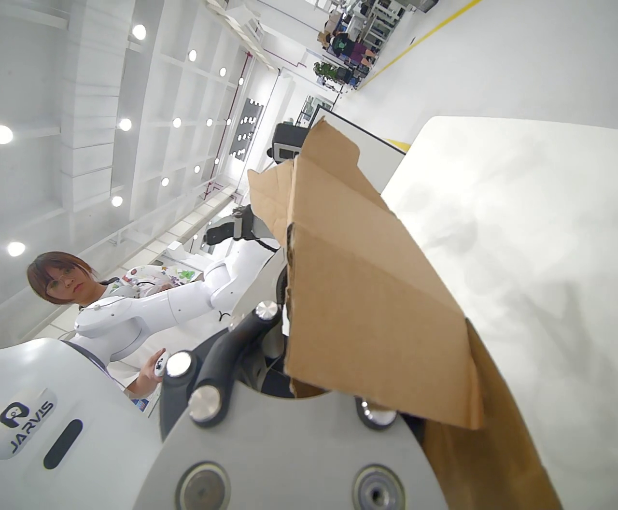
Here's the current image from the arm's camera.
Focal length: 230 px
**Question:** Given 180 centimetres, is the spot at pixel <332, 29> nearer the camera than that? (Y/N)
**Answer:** N

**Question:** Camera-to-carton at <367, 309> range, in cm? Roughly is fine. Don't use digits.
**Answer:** seven centimetres

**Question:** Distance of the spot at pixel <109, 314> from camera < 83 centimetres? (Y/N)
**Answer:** Y

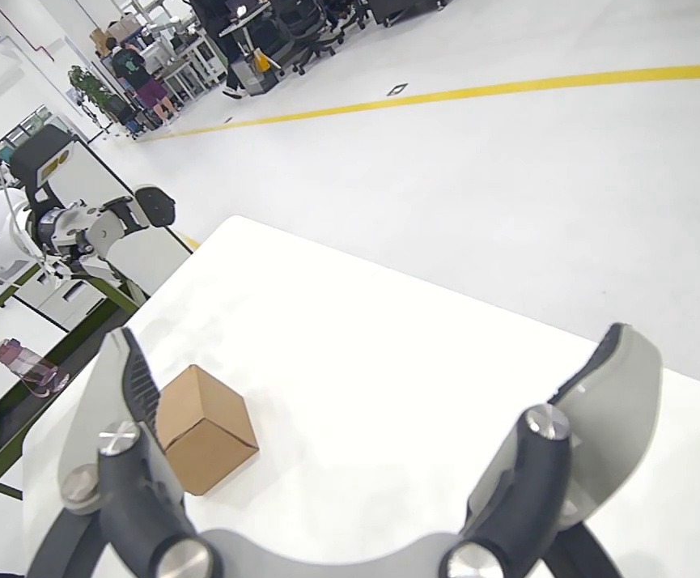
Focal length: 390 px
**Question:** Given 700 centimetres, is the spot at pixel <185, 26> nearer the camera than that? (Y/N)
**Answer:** Y

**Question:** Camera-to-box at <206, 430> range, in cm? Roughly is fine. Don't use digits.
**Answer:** thirty-five centimetres

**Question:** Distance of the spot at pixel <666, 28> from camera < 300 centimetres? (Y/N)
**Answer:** Y

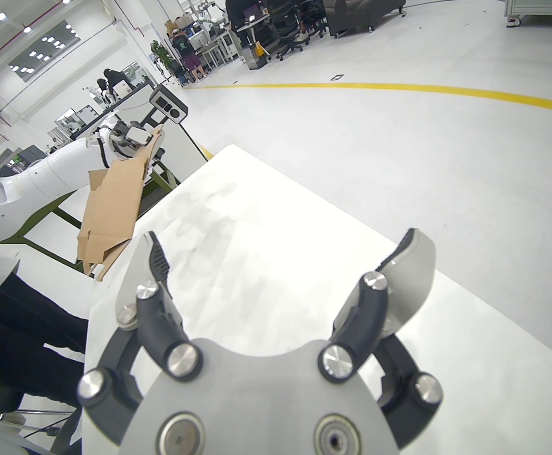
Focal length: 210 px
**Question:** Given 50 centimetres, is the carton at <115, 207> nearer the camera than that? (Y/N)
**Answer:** Y

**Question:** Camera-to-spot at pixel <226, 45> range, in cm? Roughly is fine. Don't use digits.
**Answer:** four hundred thirty-three centimetres

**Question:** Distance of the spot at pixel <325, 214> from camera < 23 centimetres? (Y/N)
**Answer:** N

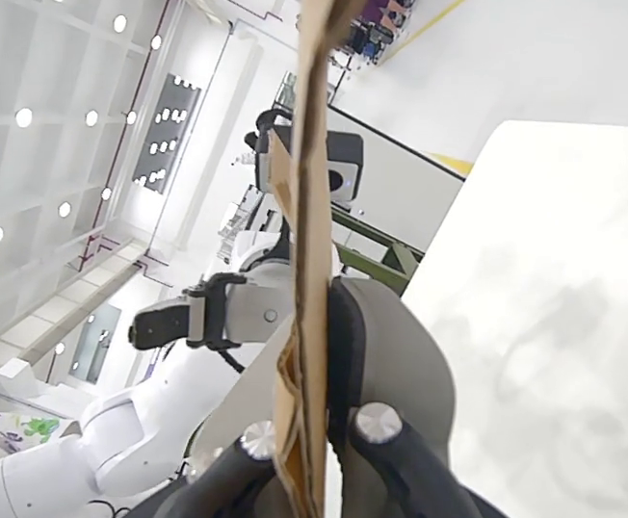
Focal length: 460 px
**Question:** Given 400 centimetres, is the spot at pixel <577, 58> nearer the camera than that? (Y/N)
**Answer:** Y

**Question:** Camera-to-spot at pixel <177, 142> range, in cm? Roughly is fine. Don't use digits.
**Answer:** six hundred thirty-nine centimetres

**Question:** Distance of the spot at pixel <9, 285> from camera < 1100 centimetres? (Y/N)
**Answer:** Y

